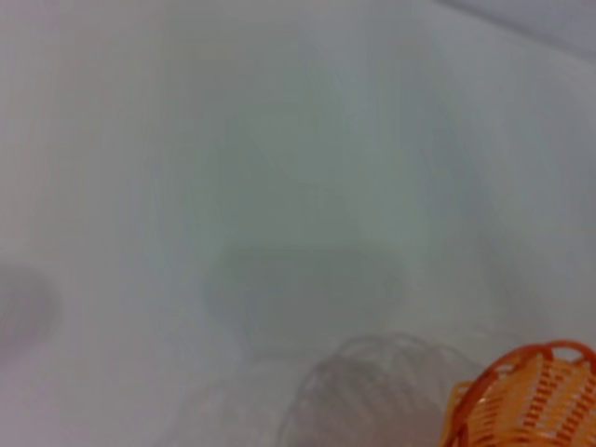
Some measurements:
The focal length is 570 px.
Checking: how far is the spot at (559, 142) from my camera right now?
The depth is 49.2 cm.
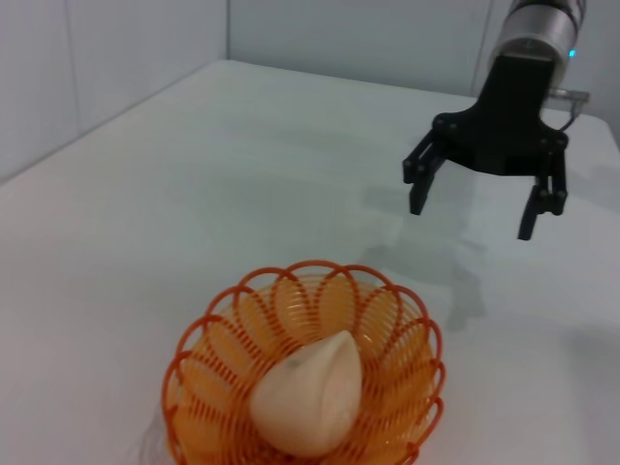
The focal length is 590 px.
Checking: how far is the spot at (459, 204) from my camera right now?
The depth is 59.6 cm.
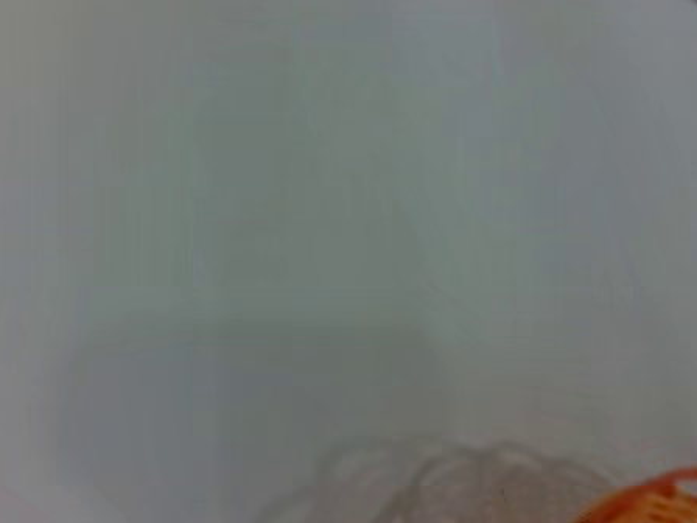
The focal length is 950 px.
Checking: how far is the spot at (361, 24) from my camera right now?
The depth is 29.8 cm.
